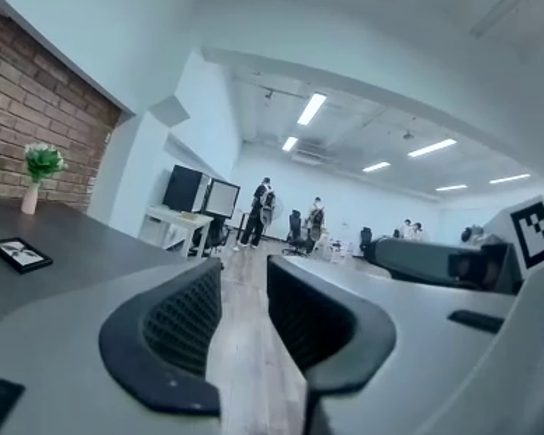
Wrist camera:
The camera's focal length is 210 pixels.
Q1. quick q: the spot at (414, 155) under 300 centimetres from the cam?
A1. No

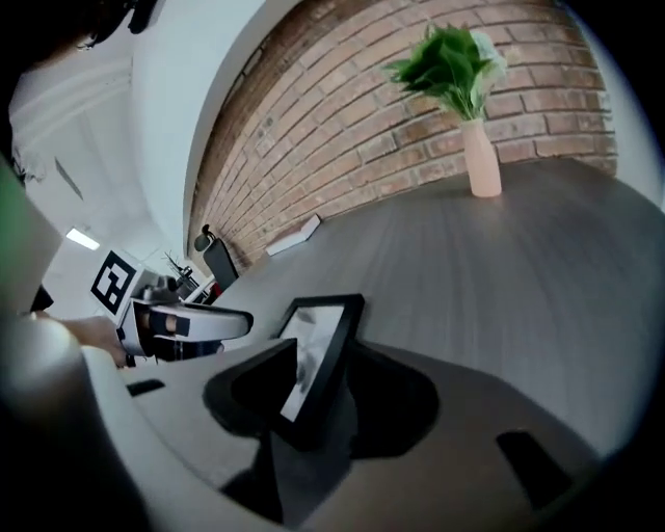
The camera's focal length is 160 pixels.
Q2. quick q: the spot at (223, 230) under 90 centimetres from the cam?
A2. No

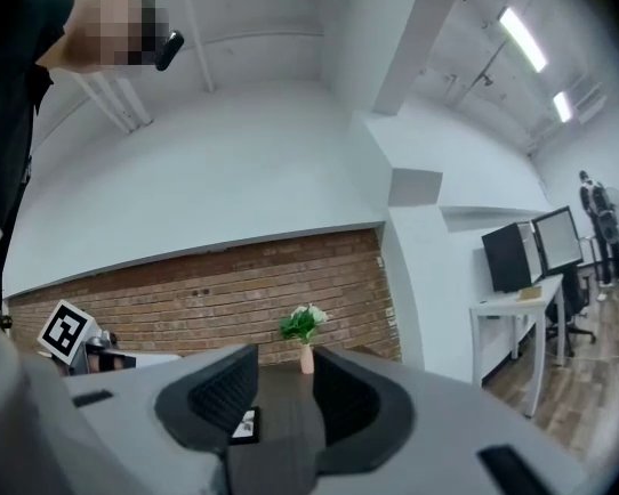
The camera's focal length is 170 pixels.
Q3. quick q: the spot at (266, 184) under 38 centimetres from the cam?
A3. No

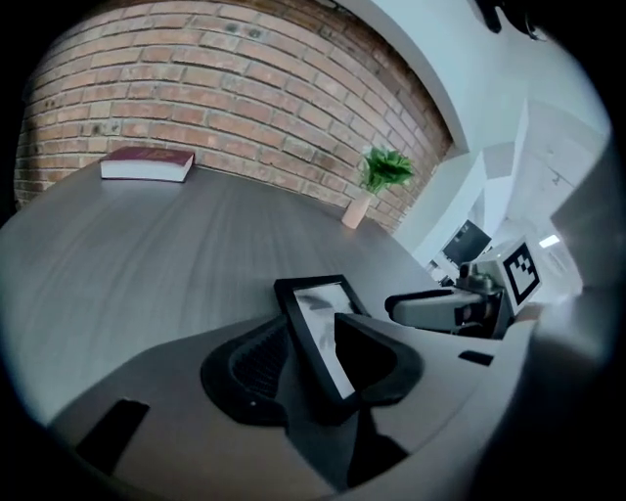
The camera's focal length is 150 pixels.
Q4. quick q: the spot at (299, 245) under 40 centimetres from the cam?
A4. Yes

